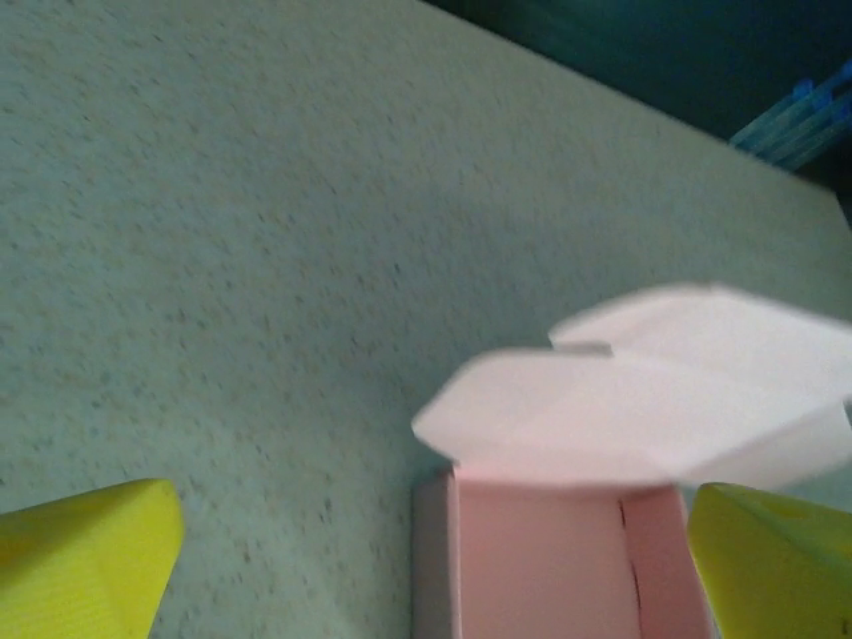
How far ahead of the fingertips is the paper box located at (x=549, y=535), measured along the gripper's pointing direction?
140 millimeters.

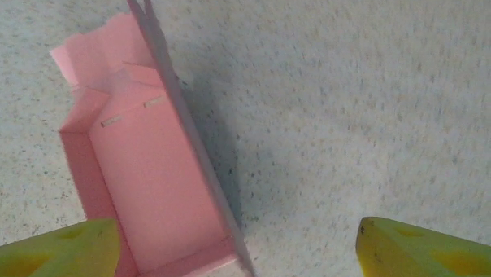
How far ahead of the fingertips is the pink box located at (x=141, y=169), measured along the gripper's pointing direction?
175 millimeters.

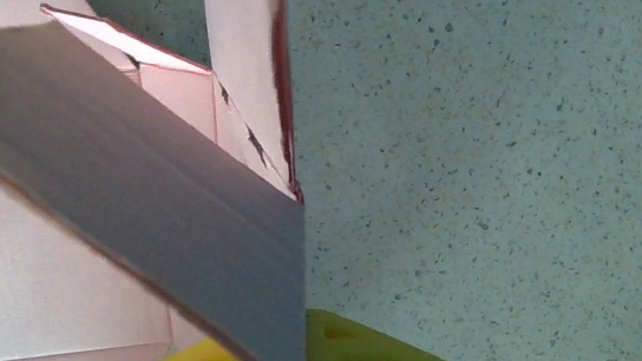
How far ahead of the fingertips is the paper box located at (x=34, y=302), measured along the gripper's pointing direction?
95 millimeters.

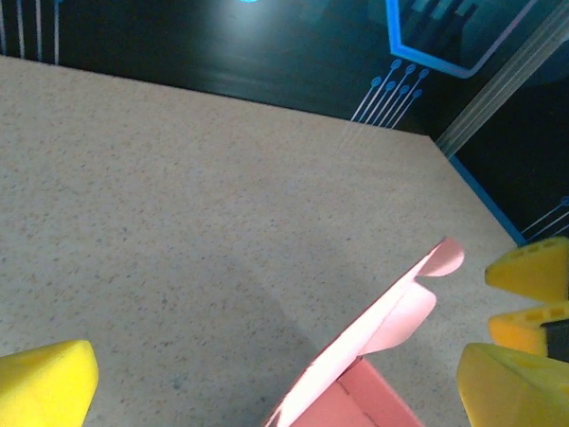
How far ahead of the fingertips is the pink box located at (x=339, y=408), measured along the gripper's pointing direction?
149 millimeters.

